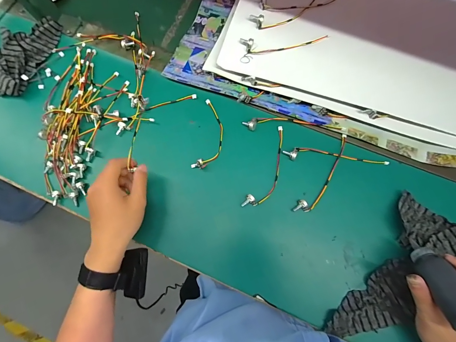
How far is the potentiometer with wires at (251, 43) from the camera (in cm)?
47.2
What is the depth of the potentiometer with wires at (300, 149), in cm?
45.8
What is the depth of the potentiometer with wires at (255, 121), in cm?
46.5
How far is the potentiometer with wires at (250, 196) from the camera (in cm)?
45.9
